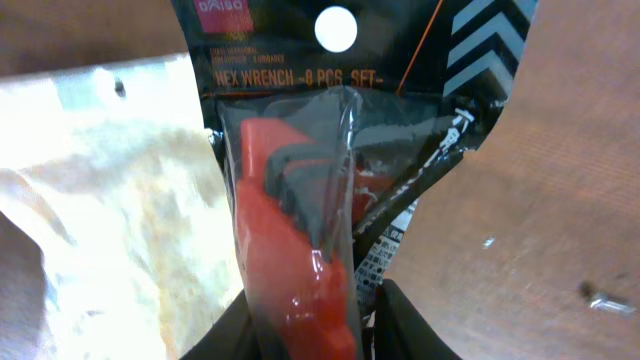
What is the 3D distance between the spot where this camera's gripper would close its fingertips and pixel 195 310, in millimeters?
105

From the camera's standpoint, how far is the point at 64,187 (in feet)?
0.588

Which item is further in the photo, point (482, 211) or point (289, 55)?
point (482, 211)

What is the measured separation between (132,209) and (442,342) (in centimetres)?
16.7

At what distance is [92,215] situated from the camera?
6.98 inches

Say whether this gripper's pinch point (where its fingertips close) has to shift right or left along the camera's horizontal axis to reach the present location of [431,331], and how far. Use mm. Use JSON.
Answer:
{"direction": "right", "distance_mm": 23}

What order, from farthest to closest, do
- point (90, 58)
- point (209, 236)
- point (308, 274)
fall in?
point (90, 58) → point (209, 236) → point (308, 274)

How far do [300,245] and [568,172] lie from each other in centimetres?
18.8

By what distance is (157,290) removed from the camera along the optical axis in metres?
0.171

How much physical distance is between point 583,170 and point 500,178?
4.6cm

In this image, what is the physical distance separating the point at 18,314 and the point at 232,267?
0.155 m

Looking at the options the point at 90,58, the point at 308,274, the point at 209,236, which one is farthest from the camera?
the point at 90,58

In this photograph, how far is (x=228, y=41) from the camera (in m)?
0.078

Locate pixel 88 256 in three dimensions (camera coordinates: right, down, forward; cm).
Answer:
(-12.7, 4.3, 17.8)

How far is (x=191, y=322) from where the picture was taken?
0.558 feet

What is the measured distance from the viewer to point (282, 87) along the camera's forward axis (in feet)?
0.265

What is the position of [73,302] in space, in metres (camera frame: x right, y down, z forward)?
(-0.138, 0.070, 0.182)

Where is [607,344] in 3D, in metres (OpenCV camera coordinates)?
(0.157, 0.090, 0.175)

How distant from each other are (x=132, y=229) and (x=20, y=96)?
100 millimetres

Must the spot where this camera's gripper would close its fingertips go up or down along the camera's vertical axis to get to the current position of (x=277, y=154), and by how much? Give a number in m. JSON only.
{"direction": "up", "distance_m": 0.040}

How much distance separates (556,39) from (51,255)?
31.8cm

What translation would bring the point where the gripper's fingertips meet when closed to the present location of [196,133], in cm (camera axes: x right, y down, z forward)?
(-6.3, -5.9, 7.6)

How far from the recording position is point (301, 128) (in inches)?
2.99

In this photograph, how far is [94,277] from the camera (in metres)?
0.178

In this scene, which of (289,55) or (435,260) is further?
(435,260)

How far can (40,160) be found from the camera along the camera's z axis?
7.11 inches

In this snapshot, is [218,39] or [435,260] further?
[435,260]
